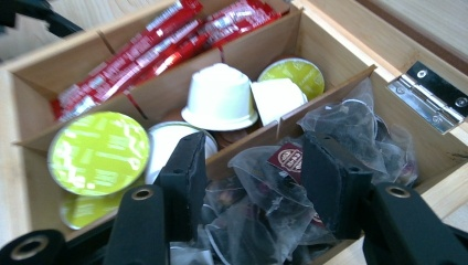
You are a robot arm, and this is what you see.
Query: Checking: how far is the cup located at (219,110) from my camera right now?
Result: I'd estimate 149 millimeters.
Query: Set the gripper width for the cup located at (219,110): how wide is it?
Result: About 42 millimeters across.
